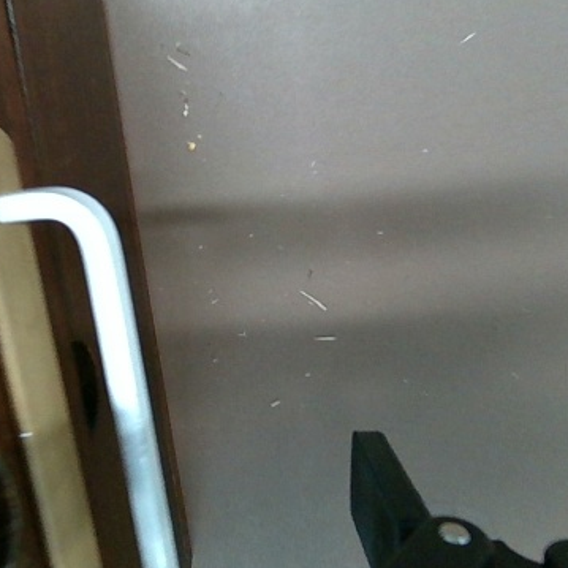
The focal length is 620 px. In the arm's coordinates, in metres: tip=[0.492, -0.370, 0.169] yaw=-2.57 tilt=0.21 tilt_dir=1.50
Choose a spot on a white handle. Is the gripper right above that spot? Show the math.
White handle: pixel (117, 363)
Going straight down, the gripper lands at: (229, 259)
Offset right in the picture ≈ -0.019 m
Offset up in the picture ≈ 0.017 m (measured in the arm's xy plane; from this camera angle, the point appears below the landing spot)
Picture right, in the arm's axes = (cos(yaw), sin(yaw)) = (cos(-2.57), sin(-2.57)) = (-0.841, -0.541)
Picture up, in the arm's axes = (-sin(yaw), cos(yaw)) = (0.541, -0.841)
Move = offset right · picture right + offset up · picture up = -0.019 · (-0.841, -0.541) + 0.017 · (0.541, -0.841) = (0.025, -0.004) m
Goal = tip + move = (0.492, -0.370) + (0.025, -0.004) = (0.517, -0.374) m
Length of the move = √(0.025² + (-0.004)²) = 0.025 m
Lined up (within 0.02 m)? 0.025 ≥ 0.02, so no
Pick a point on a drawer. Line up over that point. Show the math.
Drawer: pixel (54, 236)
Going straight down, the gripper lands at: (229, 259)
Offset right in the picture ≈ -0.051 m
Offset up in the picture ≈ 0.045 m
Picture right, in the arm's axes = (cos(yaw), sin(yaw)) = (cos(-2.57), sin(-2.57)) = (-0.841, -0.541)
Picture up, in the arm's axes = (-sin(yaw), cos(yaw)) = (0.541, -0.841)
Move = offset right · picture right + offset up · picture up = -0.051 · (-0.841, -0.541) + 0.045 · (0.541, -0.841) = (0.067, -0.010) m
Goal = tip + move = (0.492, -0.370) + (0.067, -0.010) = (0.559, -0.380) m
Length of the move = √(0.067² + (-0.010)²) = 0.068 m
Already lined up (within 0.02 m)? 0.068 ≥ 0.02, so no
